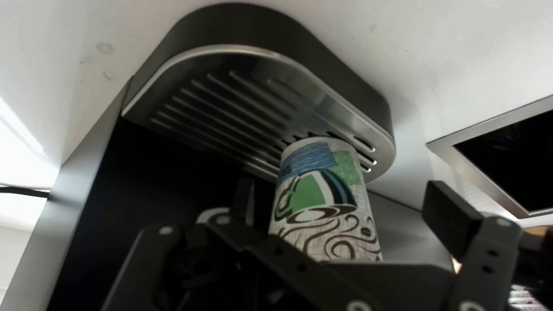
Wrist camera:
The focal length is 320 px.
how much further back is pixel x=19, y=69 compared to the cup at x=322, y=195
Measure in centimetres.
3.3

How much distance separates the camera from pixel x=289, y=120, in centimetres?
21.2

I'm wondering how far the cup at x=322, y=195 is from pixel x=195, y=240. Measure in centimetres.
10.8

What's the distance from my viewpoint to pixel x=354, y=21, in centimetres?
19.0

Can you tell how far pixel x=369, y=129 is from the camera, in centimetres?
21.8

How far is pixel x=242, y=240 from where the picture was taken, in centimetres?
9.9

